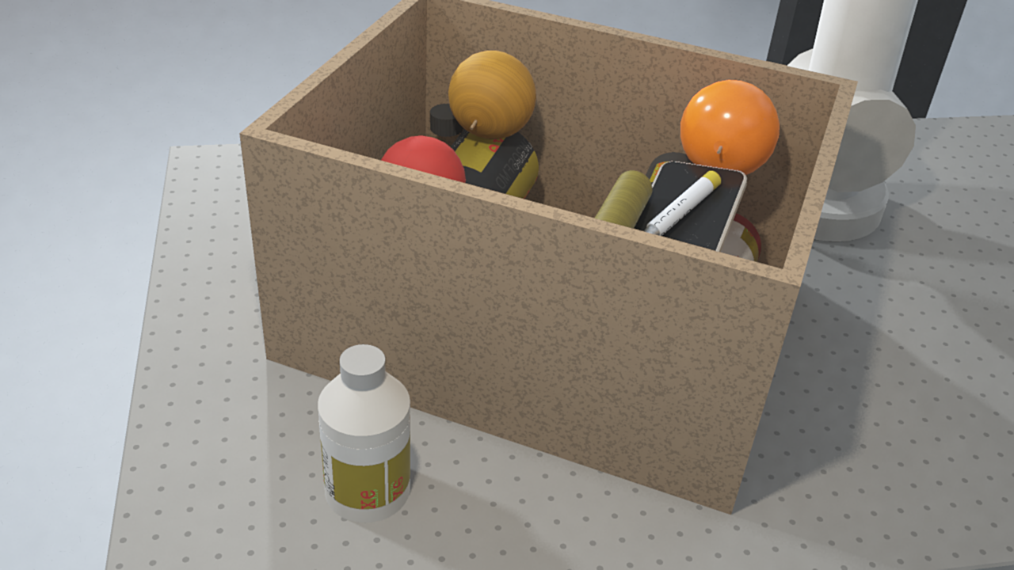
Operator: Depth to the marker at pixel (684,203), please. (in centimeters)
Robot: Approx. 80.5 centimetres
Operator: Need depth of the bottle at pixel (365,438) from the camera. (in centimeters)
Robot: Approx. 69.4 centimetres
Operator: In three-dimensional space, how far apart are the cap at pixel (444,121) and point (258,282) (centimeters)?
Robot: Approx. 23.8 centimetres
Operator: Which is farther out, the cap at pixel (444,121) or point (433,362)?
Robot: The cap at pixel (444,121)
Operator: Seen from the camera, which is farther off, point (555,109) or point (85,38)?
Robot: Point (85,38)
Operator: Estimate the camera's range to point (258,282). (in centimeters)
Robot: Approx. 82.3 centimetres
